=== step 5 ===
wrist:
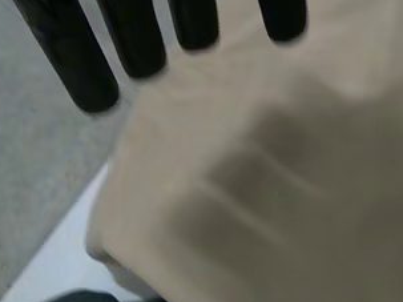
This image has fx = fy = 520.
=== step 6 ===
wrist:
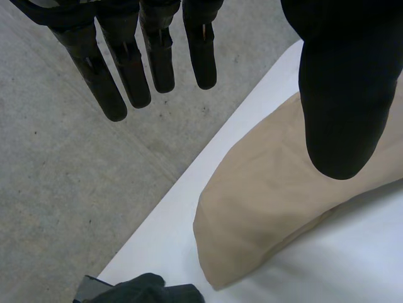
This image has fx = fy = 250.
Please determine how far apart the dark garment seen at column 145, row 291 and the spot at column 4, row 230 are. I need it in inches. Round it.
15 in
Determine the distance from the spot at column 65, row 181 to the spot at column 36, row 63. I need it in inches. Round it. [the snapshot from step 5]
5 in
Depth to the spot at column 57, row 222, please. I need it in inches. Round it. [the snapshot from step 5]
22 in
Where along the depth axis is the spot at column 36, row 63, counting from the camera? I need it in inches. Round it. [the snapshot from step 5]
22 in
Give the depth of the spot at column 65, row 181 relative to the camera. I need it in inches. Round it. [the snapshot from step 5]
22 in
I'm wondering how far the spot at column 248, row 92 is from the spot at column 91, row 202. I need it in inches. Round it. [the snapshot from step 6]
22 in
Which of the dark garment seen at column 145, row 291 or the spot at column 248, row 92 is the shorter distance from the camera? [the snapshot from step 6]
the dark garment seen at column 145, row 291
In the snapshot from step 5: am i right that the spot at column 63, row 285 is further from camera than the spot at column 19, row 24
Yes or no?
no
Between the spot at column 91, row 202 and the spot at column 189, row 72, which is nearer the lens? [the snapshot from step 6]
the spot at column 91, row 202
